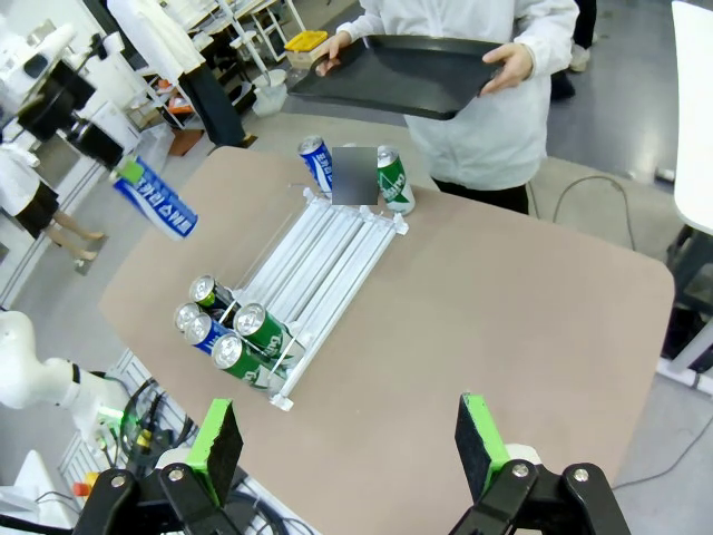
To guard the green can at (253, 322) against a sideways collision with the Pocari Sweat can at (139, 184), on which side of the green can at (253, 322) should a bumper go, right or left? Left
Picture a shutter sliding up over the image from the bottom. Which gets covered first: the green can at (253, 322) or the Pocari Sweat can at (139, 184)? The green can
